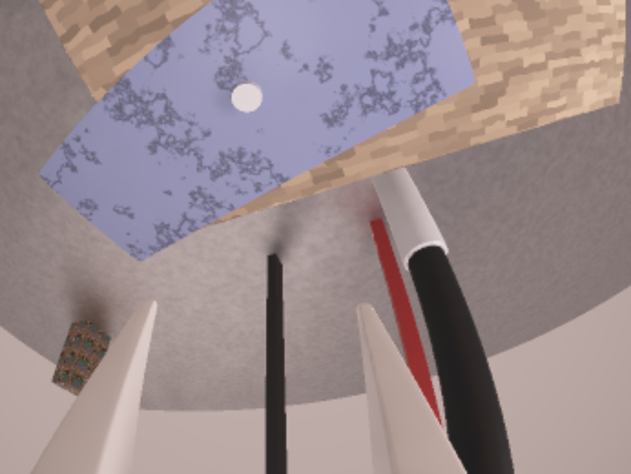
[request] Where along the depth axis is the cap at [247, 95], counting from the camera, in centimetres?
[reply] Approx. 35 cm.
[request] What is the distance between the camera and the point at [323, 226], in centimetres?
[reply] Approx. 181 cm.
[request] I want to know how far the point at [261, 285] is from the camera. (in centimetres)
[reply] Approx. 214 cm.
